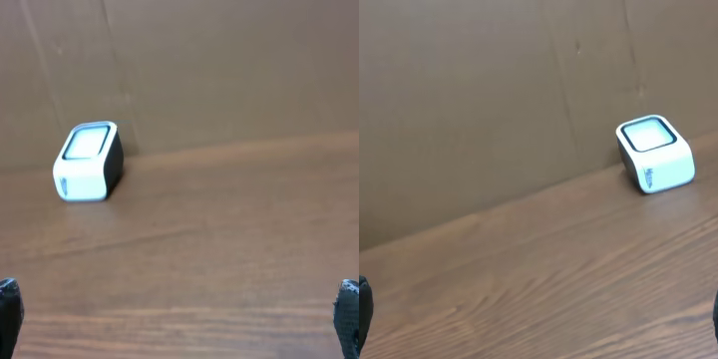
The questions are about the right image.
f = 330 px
**In the photo, does the scanner at pixel 655,155 appear to the left of the hand?**
No

**In the direction the gripper is pointing, how far off is the scanner at pixel 655,155? Tell me briefly.**
396 mm along the approach axis.

